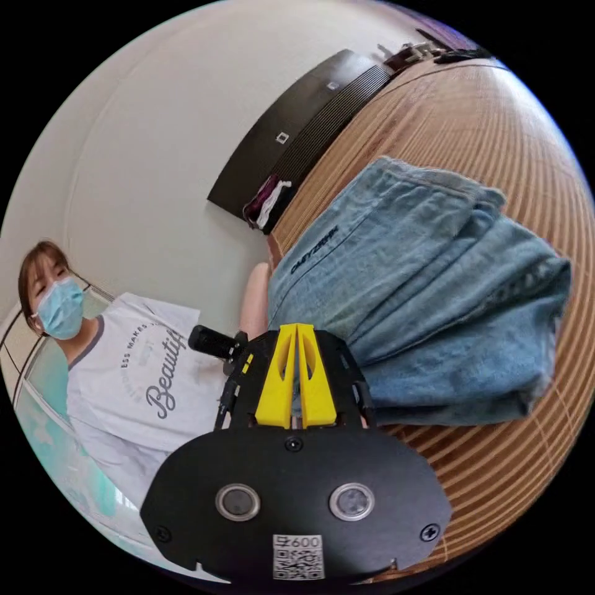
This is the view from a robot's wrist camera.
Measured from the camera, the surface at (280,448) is 0.04 meters away.
